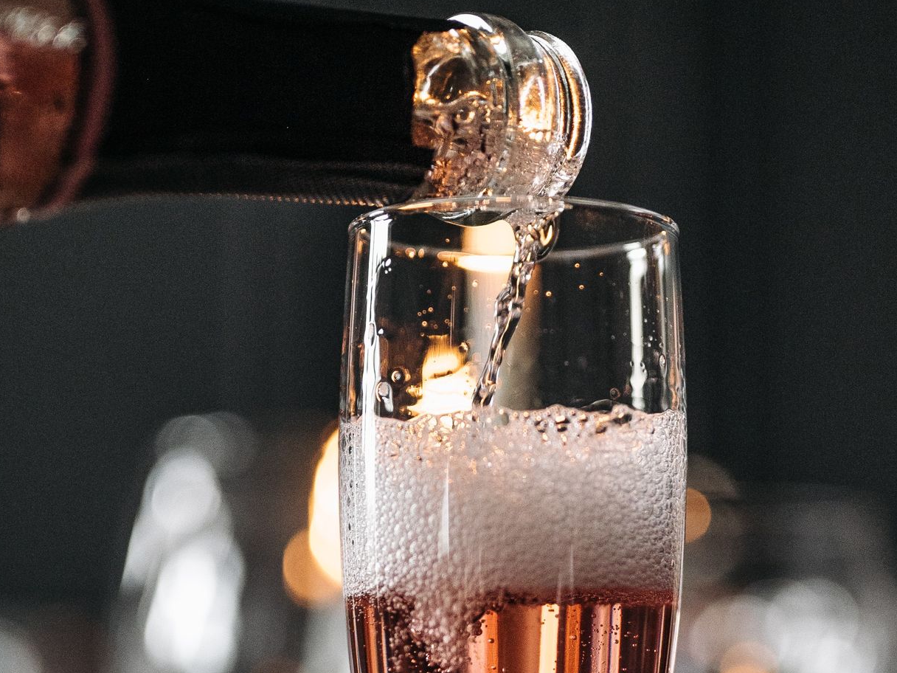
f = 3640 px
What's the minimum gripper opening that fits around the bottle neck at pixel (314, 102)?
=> 29 millimeters
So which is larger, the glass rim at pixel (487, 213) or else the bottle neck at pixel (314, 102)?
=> the bottle neck
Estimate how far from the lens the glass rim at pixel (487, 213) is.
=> 543 millimeters
